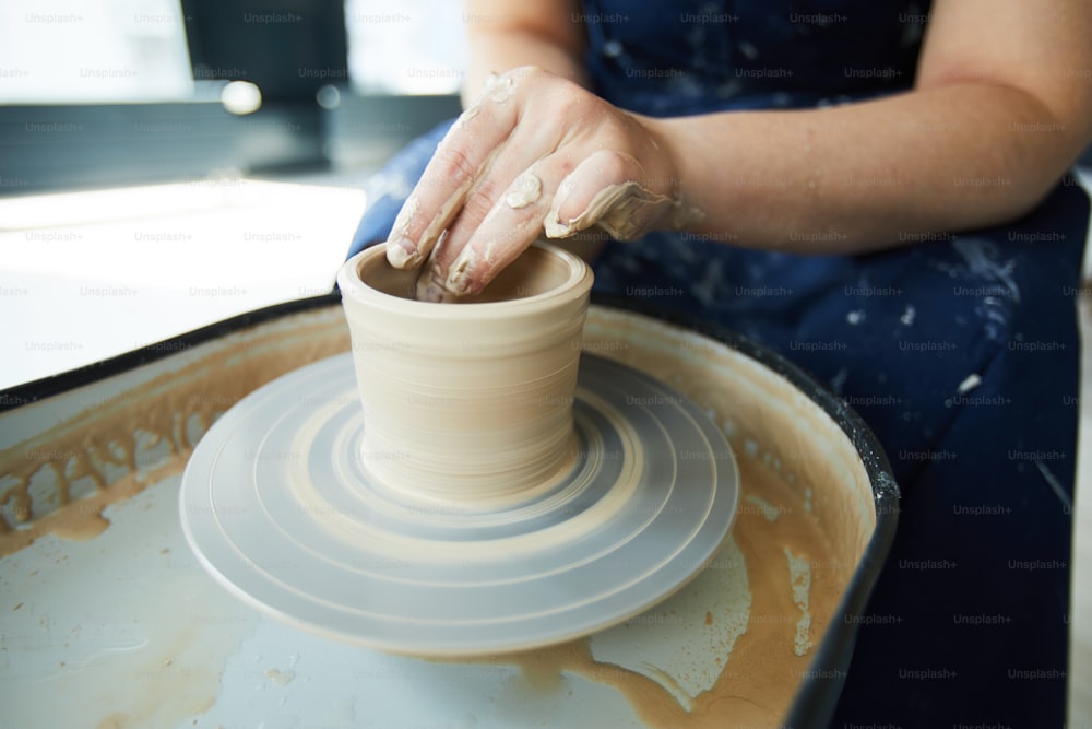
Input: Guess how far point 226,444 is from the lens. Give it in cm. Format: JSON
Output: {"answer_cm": 50.8}
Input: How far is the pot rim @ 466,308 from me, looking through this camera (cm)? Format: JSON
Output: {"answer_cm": 42.1}
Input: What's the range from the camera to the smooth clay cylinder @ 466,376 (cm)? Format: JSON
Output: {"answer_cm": 43.6}
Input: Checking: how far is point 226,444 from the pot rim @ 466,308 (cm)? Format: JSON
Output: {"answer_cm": 18.0}
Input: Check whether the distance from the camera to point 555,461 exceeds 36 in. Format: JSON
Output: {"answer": false}
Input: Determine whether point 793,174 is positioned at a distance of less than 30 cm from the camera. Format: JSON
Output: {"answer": false}
